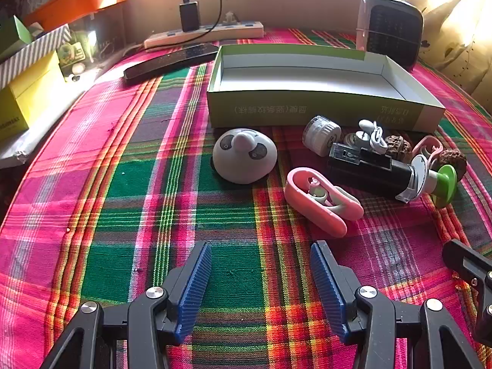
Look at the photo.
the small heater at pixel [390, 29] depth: 27.0 centimetres
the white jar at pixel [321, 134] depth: 15.6 centimetres
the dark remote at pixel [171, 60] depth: 30.2 centimetres
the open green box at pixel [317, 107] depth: 18.2 centimetres
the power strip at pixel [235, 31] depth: 39.6 centimetres
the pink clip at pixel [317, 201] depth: 13.2 centimetres
